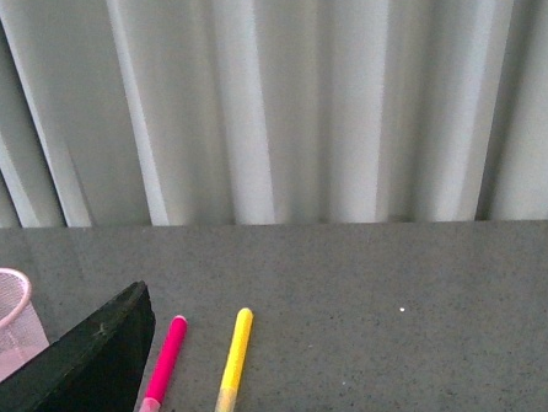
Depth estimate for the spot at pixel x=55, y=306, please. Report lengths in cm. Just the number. 55.4
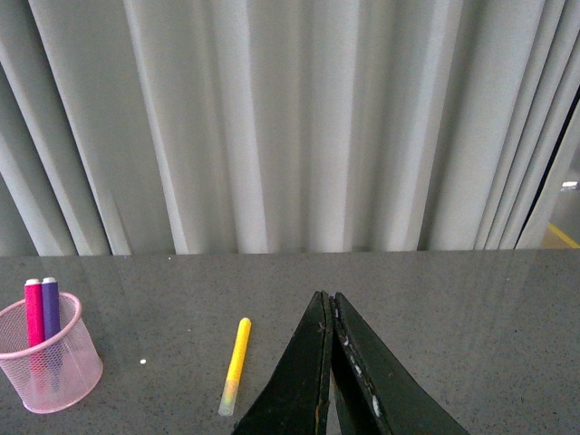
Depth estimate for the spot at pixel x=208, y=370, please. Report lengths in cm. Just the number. 42.9
